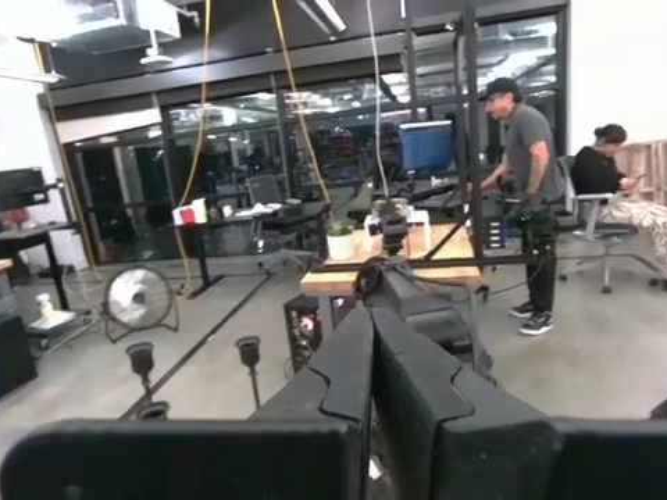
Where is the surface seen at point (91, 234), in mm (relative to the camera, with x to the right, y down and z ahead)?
(-2901, -192, 5338)

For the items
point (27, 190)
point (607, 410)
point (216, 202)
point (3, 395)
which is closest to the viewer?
point (607, 410)

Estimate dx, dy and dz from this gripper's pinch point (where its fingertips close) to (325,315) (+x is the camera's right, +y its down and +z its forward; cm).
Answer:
(-4.4, 27.3, 189.4)

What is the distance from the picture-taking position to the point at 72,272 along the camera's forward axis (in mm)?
4976

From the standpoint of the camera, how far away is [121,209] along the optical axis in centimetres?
523.7

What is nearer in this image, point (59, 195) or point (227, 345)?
point (227, 345)

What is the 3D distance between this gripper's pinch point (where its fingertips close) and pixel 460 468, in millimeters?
57

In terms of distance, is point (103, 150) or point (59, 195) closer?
point (59, 195)

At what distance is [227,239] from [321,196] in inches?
48.26

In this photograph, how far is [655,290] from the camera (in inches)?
137.85

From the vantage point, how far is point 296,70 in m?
4.753

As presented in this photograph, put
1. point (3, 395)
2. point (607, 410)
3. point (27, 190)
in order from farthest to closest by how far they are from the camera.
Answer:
point (27, 190)
point (3, 395)
point (607, 410)

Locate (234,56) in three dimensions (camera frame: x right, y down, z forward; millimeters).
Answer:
(-1069, -2084, 4831)

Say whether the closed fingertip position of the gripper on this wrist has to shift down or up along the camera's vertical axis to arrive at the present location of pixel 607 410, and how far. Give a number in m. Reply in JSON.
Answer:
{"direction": "down", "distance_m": 0.770}

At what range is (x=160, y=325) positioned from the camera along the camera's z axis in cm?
386.7

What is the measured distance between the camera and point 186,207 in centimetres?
436.0

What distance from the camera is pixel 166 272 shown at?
197.40 inches

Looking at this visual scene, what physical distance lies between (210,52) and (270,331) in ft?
10.503

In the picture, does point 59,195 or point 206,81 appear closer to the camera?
point 59,195

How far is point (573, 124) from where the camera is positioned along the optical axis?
14.111ft

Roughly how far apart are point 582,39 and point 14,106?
5.859 meters

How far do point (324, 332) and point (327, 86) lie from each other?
134.51 inches

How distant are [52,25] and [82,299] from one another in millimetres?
2488

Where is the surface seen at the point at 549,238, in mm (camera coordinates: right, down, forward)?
(889, -49, 1850)

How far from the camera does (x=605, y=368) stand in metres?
2.547

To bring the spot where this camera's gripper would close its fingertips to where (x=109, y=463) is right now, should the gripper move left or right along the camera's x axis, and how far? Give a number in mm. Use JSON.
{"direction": "left", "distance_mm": 27}

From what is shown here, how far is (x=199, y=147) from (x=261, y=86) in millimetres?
975
